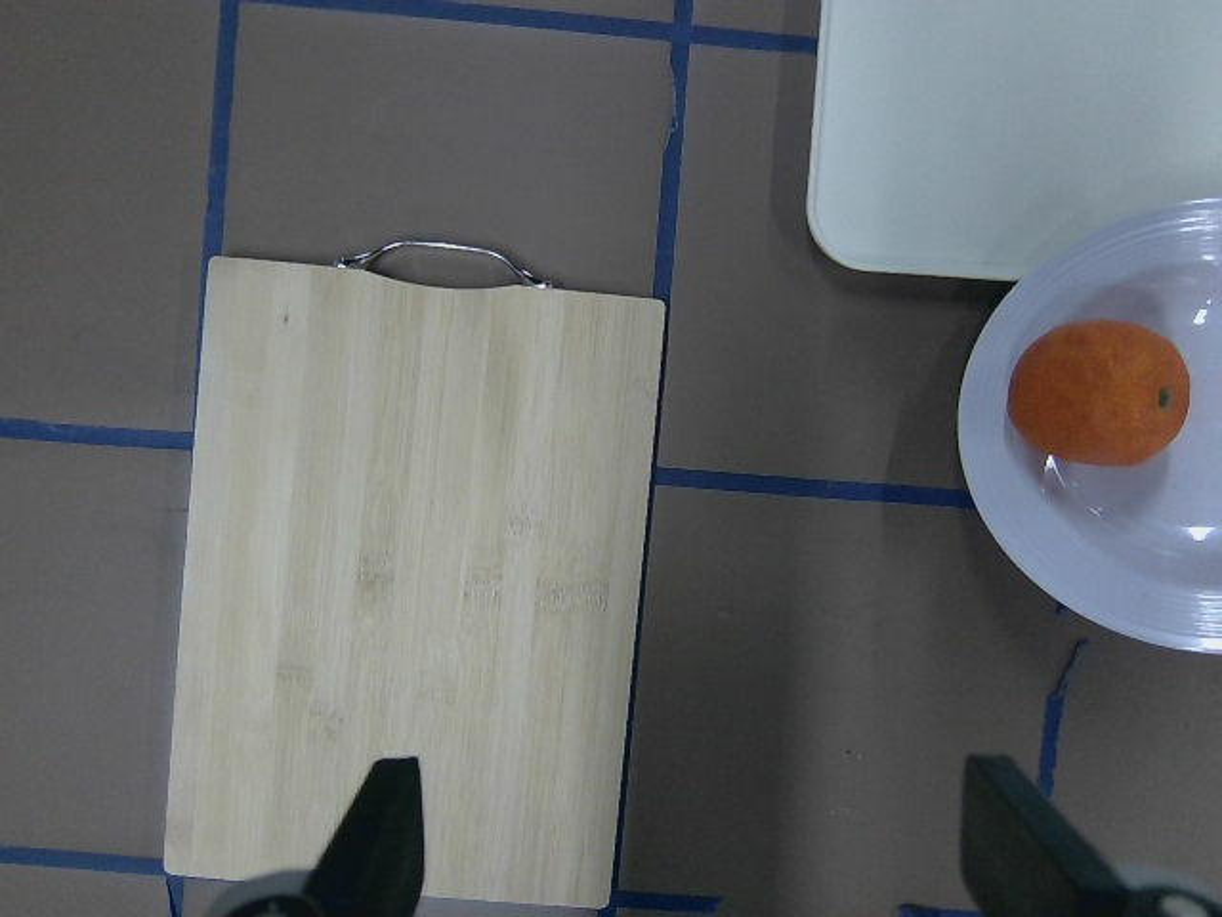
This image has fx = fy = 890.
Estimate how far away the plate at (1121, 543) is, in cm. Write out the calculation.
Real size ~ 20.1 cm
Opposite edges: (1090, 235), (1090, 618)
Size in the image = 618 - 235 = 383 px
Depth = focal length * real size / size in the image = 890 * 20.1 / 383 = 46.7 cm
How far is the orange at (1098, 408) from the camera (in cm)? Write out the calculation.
Real size ~ 6.8 cm
Opposite edges: (1098, 321), (1098, 463)
Size in the image = 463 - 321 = 142 px
Depth = focal length * real size / size in the image = 890 * 6.8 / 142 = 42.6 cm
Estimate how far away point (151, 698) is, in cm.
48.3
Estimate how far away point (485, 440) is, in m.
0.467
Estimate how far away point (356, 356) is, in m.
0.463
